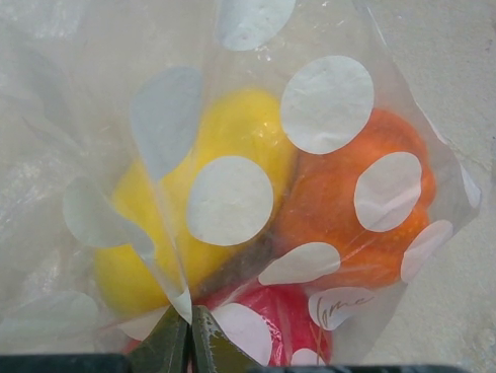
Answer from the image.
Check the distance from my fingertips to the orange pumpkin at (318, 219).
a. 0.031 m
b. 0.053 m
b

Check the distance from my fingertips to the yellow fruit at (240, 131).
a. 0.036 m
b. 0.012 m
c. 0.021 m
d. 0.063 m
d

